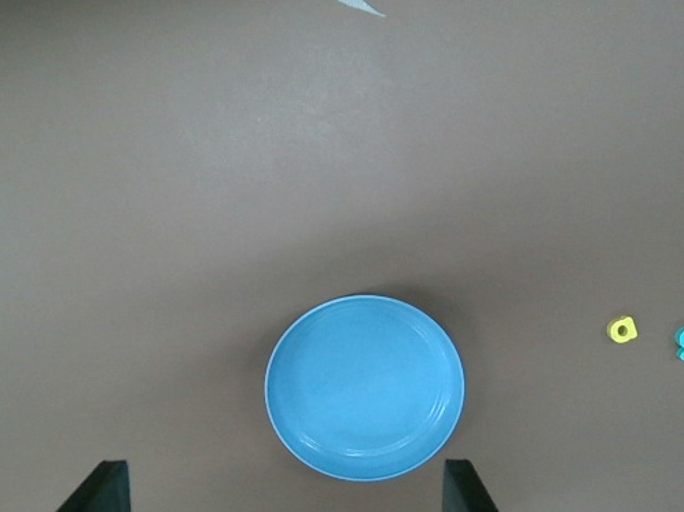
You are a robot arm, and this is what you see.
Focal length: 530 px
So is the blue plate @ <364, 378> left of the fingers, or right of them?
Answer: right
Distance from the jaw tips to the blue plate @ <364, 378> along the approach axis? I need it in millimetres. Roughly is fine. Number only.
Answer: 372
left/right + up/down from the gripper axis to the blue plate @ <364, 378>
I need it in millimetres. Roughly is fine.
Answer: right by 53 and down by 80
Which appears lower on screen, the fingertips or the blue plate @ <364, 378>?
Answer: the fingertips
